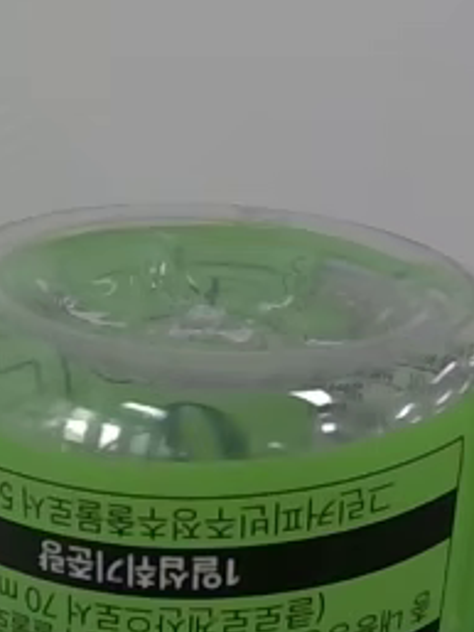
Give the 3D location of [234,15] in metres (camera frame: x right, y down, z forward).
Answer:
(-0.001, -0.079, 0.251)

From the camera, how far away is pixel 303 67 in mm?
270

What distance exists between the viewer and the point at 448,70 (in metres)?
0.31

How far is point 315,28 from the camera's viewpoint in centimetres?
26.8

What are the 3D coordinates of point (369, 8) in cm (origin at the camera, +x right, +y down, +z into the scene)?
(3.9, -9.0, 27.9)

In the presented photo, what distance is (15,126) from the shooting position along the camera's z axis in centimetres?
22.3

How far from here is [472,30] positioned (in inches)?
12.18

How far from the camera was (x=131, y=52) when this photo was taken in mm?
236

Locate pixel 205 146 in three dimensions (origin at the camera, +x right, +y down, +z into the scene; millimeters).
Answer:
(-9, -46, 258)

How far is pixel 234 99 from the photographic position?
10.20 inches

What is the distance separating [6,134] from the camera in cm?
22.3

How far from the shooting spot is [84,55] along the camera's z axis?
228 mm
